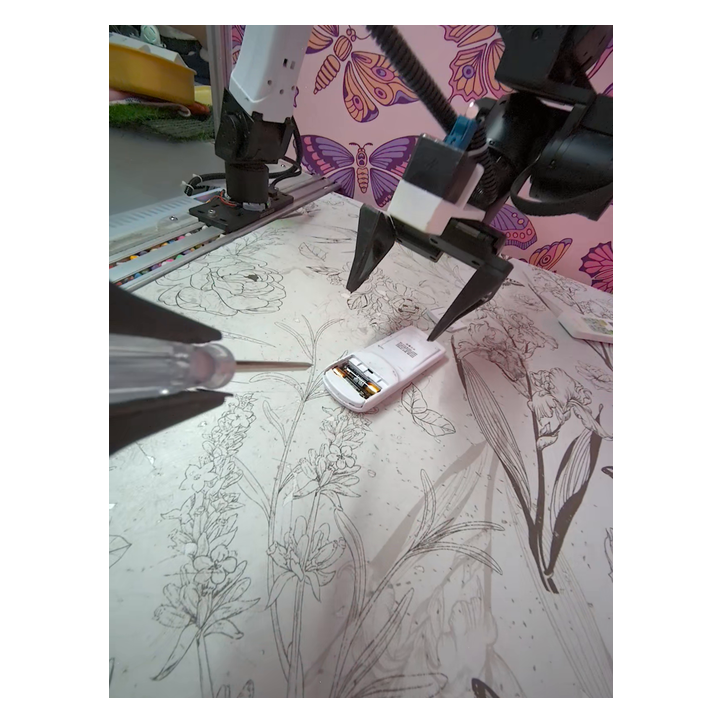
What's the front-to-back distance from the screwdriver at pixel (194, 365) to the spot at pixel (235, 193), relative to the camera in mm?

389

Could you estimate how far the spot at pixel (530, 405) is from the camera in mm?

325

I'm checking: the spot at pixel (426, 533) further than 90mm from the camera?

yes

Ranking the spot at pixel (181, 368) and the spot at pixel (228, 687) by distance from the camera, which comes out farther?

spot at pixel (228, 687)

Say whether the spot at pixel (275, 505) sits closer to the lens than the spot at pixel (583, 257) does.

yes

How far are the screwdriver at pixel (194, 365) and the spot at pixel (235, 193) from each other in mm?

497

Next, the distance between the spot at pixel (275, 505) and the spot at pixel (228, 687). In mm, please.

84

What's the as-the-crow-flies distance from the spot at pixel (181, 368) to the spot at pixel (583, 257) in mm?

853

